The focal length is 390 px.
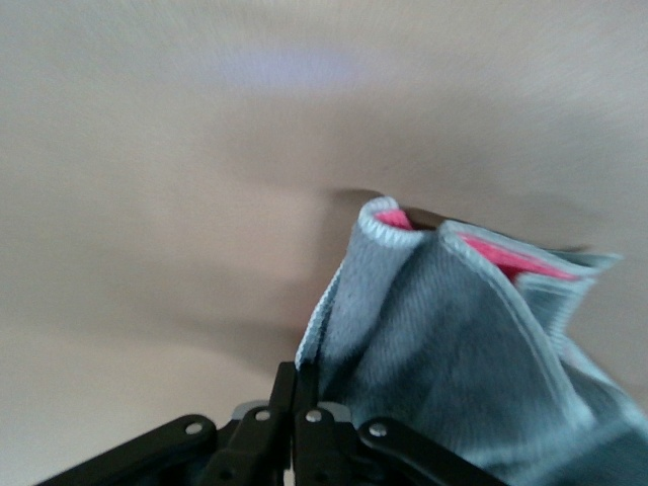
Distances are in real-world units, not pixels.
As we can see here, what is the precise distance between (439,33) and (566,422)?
14.0cm

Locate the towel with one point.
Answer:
(456,343)

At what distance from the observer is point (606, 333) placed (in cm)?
16.9

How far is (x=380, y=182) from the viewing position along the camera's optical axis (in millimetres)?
147

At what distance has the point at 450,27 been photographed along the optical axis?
0.409 feet

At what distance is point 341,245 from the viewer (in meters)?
0.159

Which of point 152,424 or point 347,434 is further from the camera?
point 152,424

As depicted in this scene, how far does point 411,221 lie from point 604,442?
0.421 feet

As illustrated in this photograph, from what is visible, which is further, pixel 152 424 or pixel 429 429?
pixel 152 424

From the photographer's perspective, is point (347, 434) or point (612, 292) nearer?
point (347, 434)

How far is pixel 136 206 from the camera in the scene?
0.513ft

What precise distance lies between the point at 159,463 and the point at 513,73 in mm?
156

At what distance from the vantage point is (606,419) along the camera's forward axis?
0.520 ft

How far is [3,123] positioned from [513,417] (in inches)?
8.61

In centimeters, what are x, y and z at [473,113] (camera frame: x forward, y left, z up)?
(13.5, -5.1, 4.5)

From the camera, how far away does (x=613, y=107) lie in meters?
0.132

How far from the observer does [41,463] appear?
8.91 inches

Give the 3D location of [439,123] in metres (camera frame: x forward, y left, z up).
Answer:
(0.137, -0.040, 0.043)
